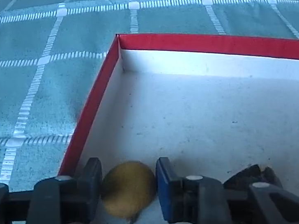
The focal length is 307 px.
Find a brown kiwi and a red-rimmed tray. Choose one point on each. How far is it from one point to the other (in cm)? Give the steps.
Brown kiwi: at (129, 189), depth: about 14.2 cm
Red-rimmed tray: at (262, 46), depth: about 22.8 cm
Difference across the image: about 13.4 cm
Depth difference = 22.8 - 14.2 = 8.6 cm
Straight-line distance = sqrt(difference across the image^2 + depth difference^2) = sqrt(13.4^2 + 8.6^2) = 15.9 cm
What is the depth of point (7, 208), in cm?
8.7
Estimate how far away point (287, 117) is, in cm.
20.1
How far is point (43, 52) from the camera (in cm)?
29.9
